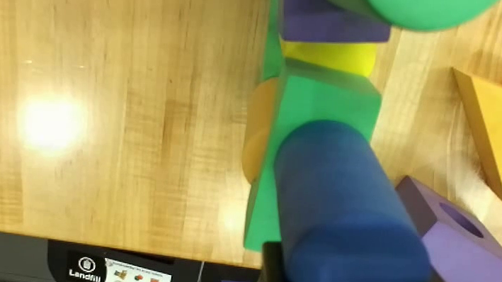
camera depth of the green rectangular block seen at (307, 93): 19.0 cm
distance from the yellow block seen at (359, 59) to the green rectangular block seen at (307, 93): 3.8 cm
